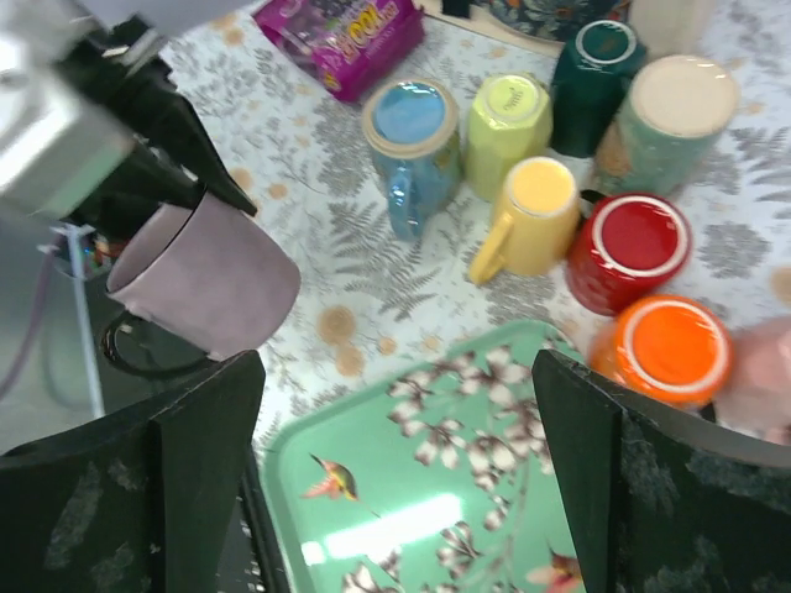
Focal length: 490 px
The fingertips would draw even with the mug at pixel column 410, row 116 after a forward move of 31 centimeters.
The forward distance from the fingertips along the gripper's axis to the tray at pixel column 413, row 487 is 7 centimeters.
To line up with the tray, the gripper must shift right.
